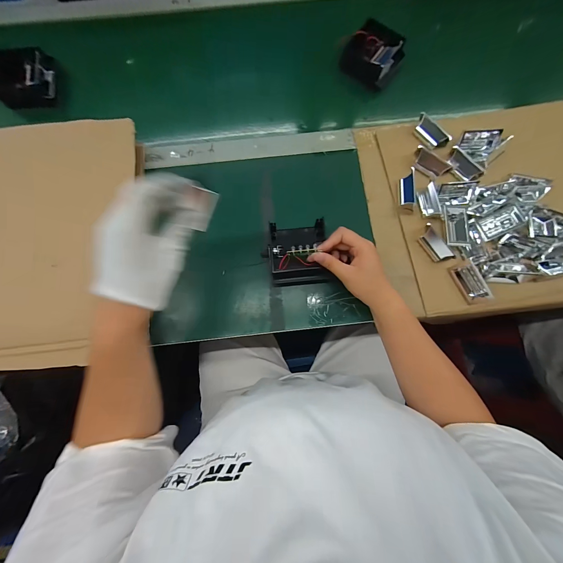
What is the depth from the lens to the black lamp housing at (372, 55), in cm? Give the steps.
Edge pixels: (390, 28), (356, 80)
Actual size across the view ≈ 11.3 cm
Size in the image = sqrt((390 - 356)^2 + (80 - 28)^2) = 62 px
Focal length ≈ 270 px
Depth = focal length * actual size / size in the image = 270 * 11.3 / 62 = 49.2 cm
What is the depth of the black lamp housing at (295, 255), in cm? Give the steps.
Edge pixels: (317, 218), (317, 283)
Actual size across the view ≈ 10.1 cm
Size in the image = 283 - 218 = 65 px
Depth = focal length * actual size / size in the image = 270 * 10.1 / 65 = 42.0 cm
